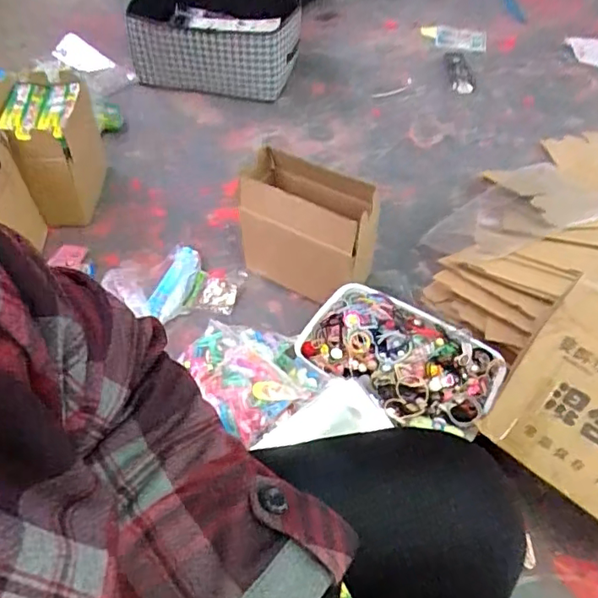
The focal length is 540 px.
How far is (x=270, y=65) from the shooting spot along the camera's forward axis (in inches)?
53.29

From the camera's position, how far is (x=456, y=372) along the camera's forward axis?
79.3 cm

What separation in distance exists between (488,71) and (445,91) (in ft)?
0.421

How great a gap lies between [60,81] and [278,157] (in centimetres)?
55.3

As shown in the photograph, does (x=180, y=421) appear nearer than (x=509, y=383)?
Yes

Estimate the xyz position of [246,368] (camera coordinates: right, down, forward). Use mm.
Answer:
(-64, 84, 647)

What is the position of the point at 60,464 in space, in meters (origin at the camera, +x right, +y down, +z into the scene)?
(-0.088, 0.061, 0.197)

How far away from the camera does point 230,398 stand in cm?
63.1

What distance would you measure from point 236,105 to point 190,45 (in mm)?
270

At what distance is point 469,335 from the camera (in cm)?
84.3

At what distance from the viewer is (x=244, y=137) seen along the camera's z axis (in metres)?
1.360

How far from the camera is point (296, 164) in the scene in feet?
3.120

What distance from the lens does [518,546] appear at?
345mm

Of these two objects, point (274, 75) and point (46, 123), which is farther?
point (274, 75)

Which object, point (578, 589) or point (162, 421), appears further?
point (578, 589)

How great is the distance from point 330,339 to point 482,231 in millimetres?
386

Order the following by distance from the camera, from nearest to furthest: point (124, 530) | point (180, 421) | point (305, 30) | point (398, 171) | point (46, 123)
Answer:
point (124, 530) → point (180, 421) → point (46, 123) → point (398, 171) → point (305, 30)

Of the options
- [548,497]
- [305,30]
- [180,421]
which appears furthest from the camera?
[305,30]

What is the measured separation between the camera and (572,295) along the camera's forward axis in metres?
0.709

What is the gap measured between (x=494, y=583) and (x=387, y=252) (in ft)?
2.595

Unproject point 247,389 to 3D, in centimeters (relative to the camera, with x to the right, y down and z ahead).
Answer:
(-6.1, 10.6, 62.6)

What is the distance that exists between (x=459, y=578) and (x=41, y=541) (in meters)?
0.265

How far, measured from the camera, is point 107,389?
27.1cm
